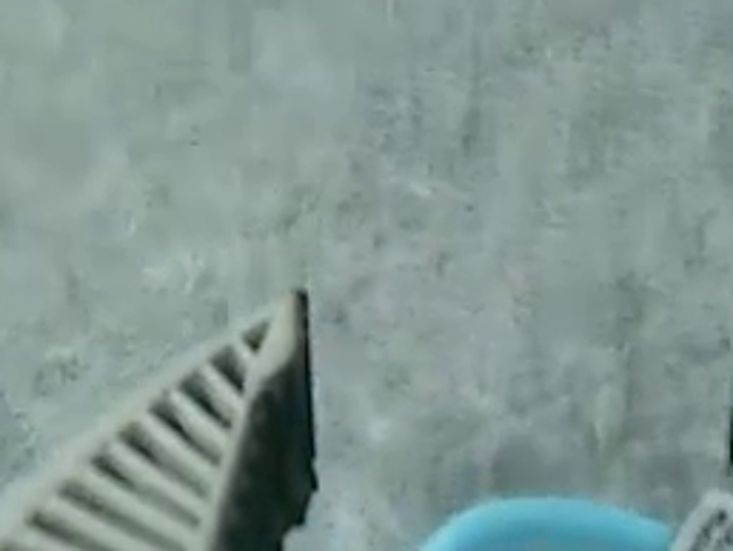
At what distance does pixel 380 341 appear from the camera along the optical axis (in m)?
0.256

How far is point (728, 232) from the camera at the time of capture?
26.3cm

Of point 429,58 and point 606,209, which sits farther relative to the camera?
point 429,58

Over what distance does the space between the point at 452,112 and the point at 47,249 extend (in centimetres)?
9.2

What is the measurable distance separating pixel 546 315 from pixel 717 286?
0.035 meters

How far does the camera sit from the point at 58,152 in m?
0.290

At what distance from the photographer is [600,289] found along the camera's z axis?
0.847 ft

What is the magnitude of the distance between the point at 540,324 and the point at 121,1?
0.136m

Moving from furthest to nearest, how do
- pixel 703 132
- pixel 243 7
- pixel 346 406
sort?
1. pixel 243 7
2. pixel 703 132
3. pixel 346 406

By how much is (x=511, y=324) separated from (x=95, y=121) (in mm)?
108

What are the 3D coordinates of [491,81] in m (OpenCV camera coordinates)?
(0.029, -0.044, 0.292)

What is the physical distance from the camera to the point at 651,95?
0.286 metres

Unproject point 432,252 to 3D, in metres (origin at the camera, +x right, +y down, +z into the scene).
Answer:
(0.014, -0.005, 0.267)

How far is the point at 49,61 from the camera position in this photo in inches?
12.02

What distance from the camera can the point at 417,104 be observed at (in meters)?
0.290

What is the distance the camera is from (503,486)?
237 millimetres

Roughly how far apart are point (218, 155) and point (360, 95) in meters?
0.035

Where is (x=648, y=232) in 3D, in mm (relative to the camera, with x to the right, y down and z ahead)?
(59, -9, 265)

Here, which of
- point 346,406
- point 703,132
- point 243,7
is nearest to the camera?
point 346,406

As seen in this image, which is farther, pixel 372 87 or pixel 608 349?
pixel 372 87

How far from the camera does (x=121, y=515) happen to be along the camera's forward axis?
0.324 feet

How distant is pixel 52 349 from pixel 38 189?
4.1cm
